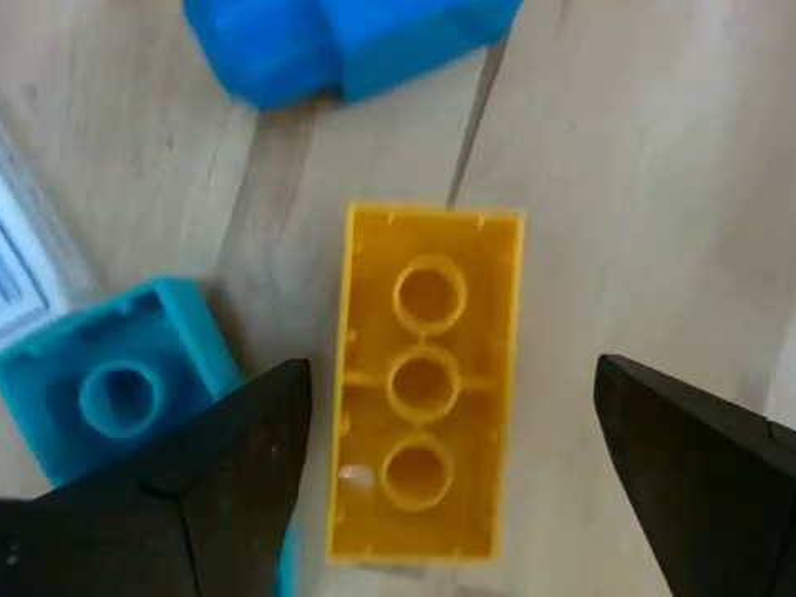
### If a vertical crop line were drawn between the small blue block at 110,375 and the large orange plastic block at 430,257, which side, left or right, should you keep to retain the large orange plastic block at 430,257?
Right.

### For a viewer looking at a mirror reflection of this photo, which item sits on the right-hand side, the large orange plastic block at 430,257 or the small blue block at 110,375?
The small blue block.

